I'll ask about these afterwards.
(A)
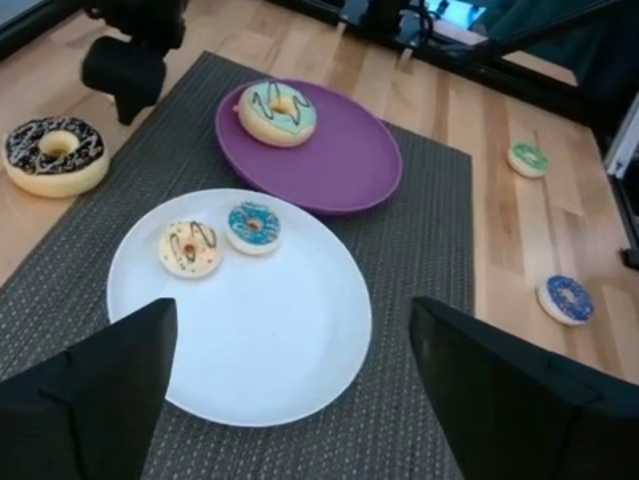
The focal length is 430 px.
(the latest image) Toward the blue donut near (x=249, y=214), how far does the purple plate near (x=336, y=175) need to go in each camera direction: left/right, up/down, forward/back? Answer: left 88 millimeters, then down 45 millimeters, then back 79 millimeters
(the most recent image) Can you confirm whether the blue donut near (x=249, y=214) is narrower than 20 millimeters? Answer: no
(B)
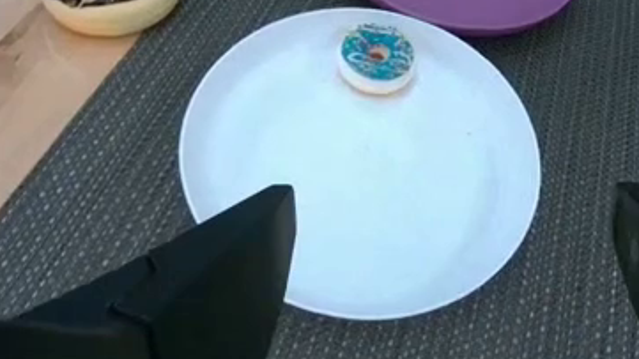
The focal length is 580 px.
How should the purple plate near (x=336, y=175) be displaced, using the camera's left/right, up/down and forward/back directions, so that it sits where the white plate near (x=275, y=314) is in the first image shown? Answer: left 67 millimeters, then down 125 millimeters, then back 111 millimeters
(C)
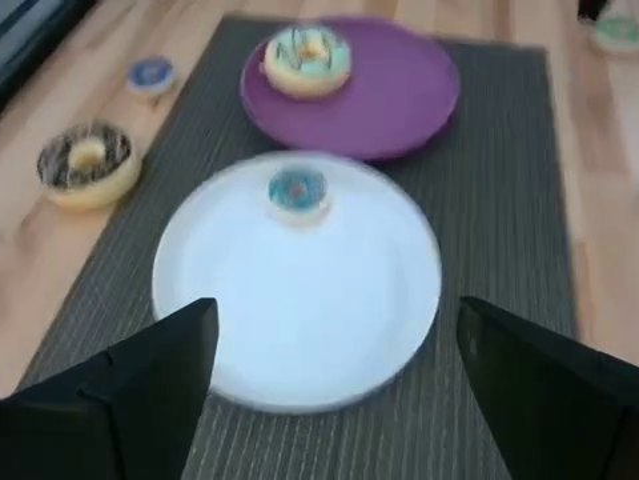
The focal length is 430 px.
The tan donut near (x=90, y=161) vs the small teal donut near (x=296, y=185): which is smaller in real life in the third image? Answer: the small teal donut
